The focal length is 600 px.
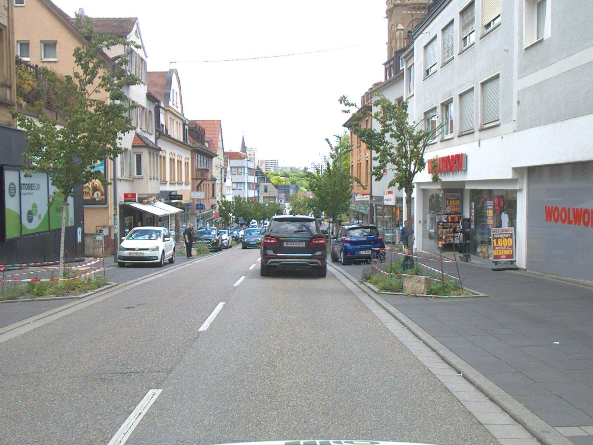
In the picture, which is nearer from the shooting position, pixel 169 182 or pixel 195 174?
pixel 169 182

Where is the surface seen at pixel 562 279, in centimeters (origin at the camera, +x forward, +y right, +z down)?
(1398, 622, 127)

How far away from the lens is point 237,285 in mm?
14317

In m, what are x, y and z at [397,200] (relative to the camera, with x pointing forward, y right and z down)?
(35.49, 6.00, -1.22)

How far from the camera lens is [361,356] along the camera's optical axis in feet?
22.7

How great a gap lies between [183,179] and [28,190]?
111 ft

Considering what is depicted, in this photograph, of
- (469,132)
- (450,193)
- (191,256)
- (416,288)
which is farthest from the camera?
(191,256)

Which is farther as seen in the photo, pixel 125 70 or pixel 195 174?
pixel 195 174

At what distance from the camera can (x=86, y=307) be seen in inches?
455

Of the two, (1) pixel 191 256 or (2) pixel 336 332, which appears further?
(1) pixel 191 256

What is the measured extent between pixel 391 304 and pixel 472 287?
9.85 feet

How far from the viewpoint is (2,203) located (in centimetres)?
1823

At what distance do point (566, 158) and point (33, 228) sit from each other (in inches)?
667

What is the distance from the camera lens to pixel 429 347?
24.5 ft

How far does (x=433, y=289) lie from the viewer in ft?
40.9

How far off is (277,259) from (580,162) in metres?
7.85

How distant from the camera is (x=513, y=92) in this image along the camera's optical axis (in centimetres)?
1692

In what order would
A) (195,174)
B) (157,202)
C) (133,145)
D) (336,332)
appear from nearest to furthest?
1. (336,332)
2. (133,145)
3. (157,202)
4. (195,174)

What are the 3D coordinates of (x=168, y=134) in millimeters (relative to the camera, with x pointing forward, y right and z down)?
(46356, -9927, -6502)

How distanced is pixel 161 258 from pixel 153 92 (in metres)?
28.5

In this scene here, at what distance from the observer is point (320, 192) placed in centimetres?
3483

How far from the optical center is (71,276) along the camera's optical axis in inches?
613

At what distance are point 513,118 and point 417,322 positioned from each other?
9876 mm
